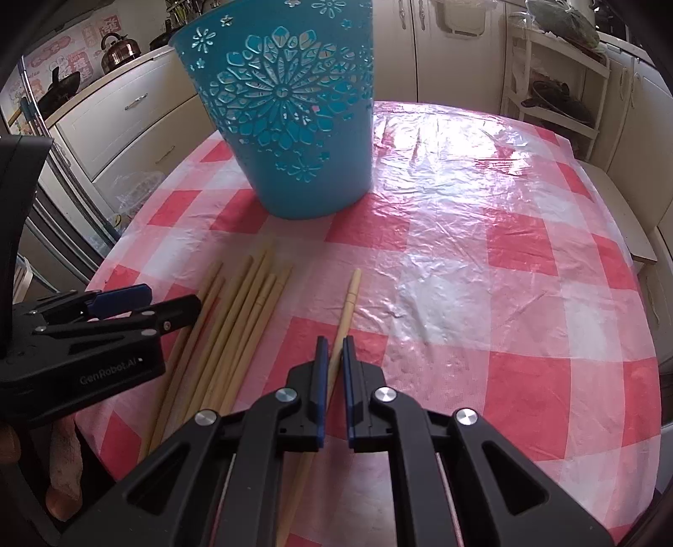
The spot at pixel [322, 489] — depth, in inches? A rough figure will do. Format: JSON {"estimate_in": 4}
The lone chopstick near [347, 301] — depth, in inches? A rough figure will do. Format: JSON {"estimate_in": 6}
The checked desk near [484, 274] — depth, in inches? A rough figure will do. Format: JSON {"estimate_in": 5}
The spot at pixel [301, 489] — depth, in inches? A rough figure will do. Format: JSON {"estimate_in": 4}
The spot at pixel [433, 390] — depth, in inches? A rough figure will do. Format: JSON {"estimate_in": 4}
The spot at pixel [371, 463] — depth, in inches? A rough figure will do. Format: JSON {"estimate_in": 4}
